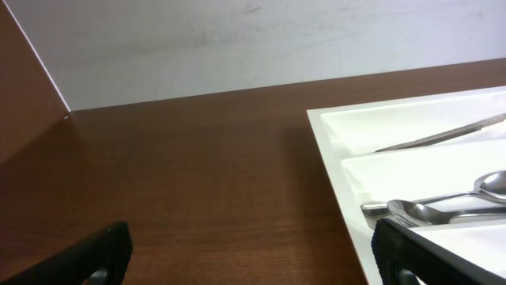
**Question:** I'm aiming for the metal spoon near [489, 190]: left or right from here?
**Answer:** Right

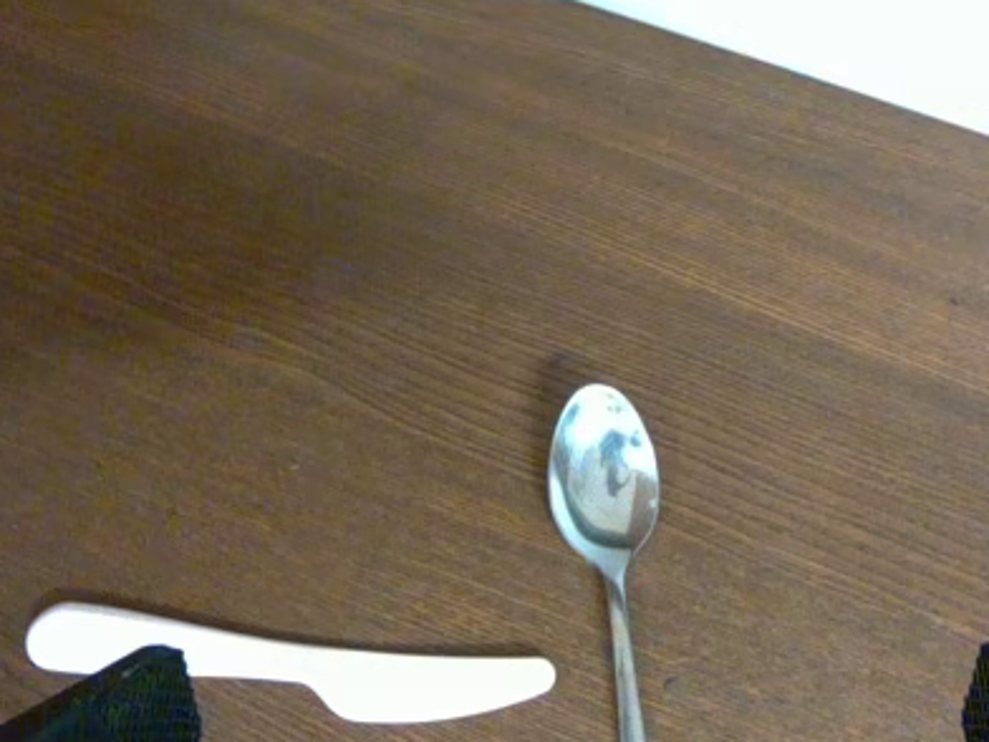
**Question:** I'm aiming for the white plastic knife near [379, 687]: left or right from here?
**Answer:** Left

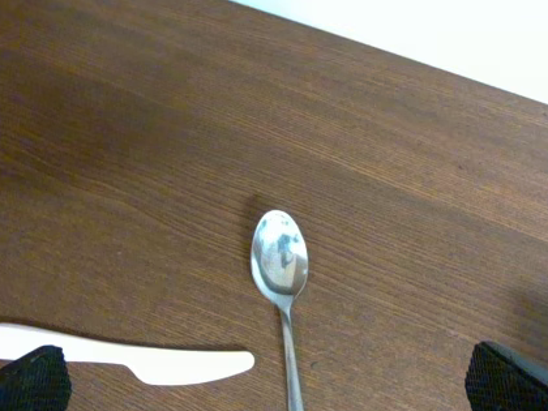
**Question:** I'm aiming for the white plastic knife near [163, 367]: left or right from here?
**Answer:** Left

